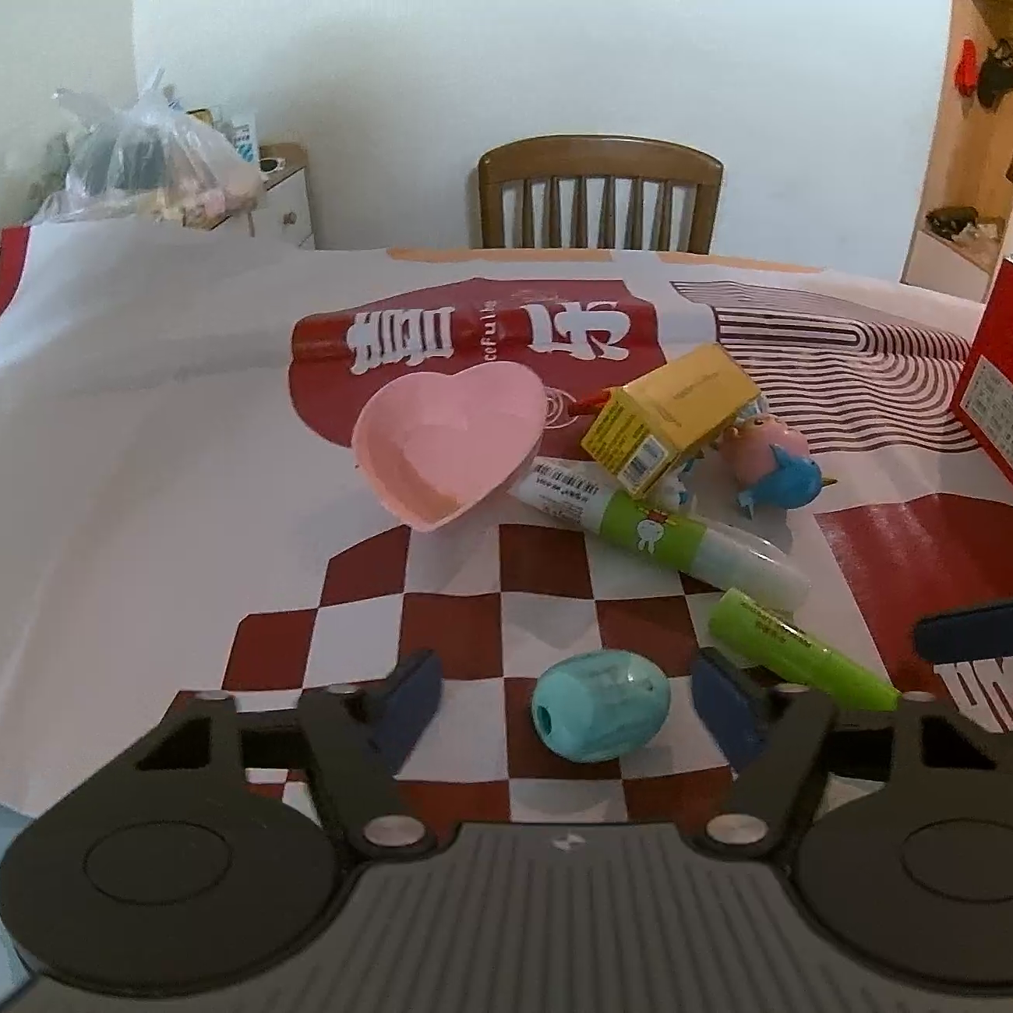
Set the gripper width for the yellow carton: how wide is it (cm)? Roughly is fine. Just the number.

3

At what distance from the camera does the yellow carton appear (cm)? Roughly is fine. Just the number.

19

